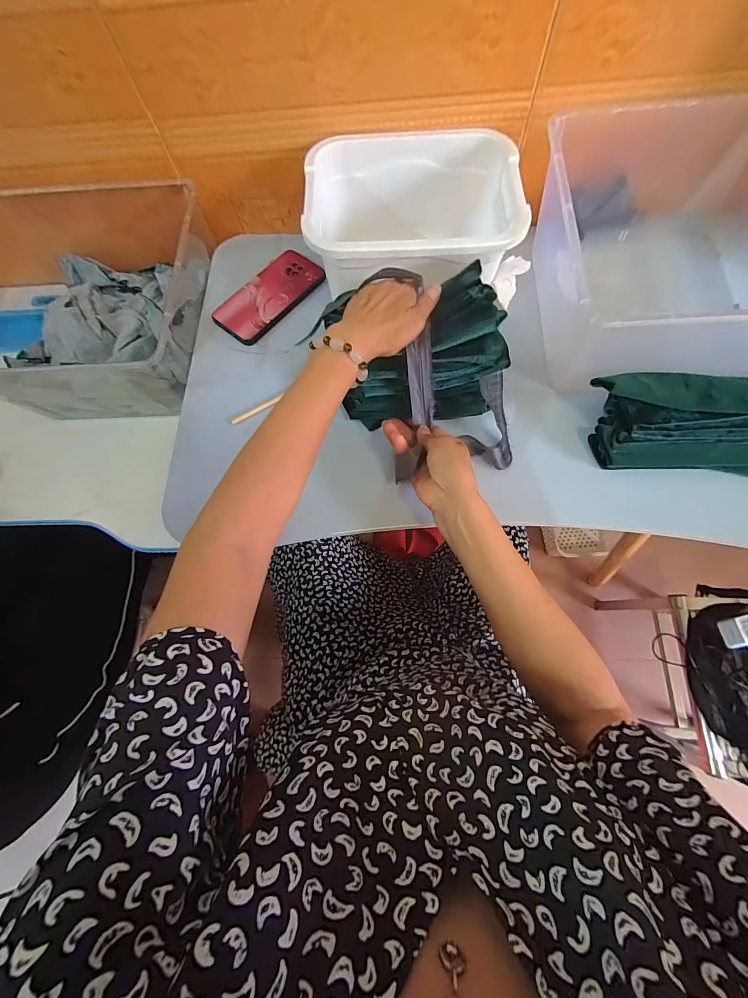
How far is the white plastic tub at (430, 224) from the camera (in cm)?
46.3
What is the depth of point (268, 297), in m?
0.505
